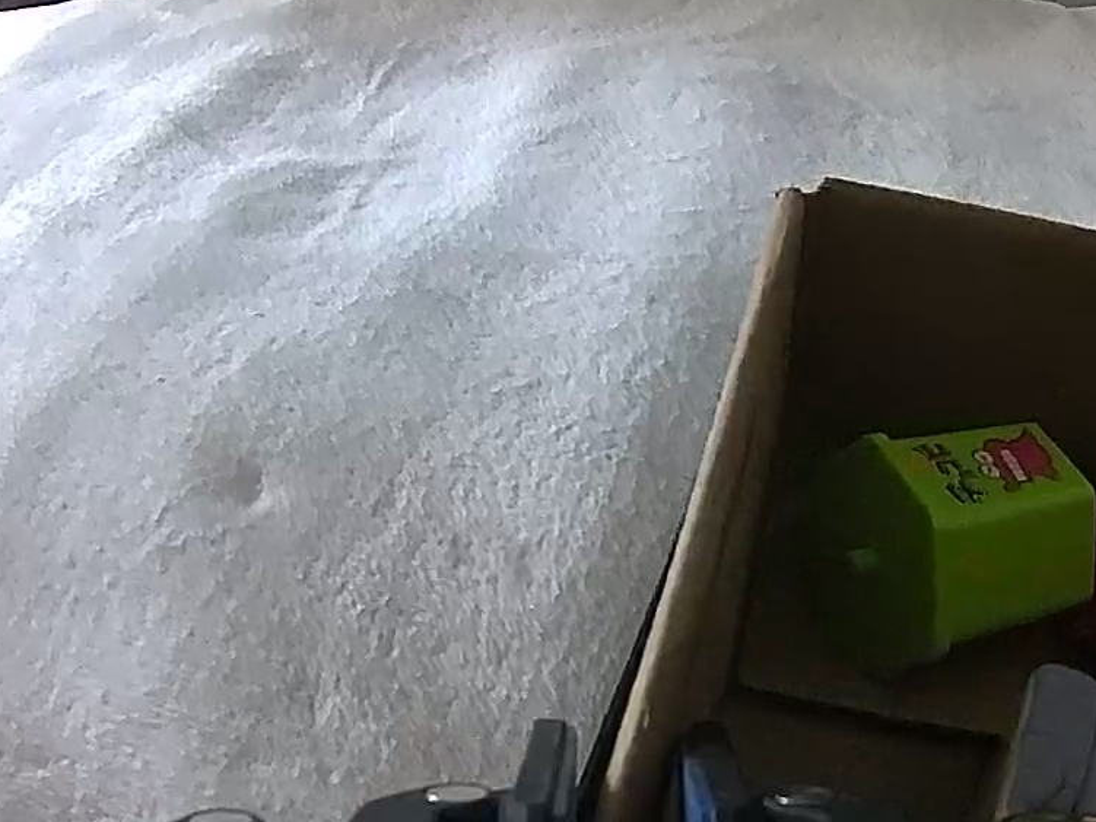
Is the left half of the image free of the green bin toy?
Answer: Yes.
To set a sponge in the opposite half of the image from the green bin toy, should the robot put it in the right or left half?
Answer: Left.
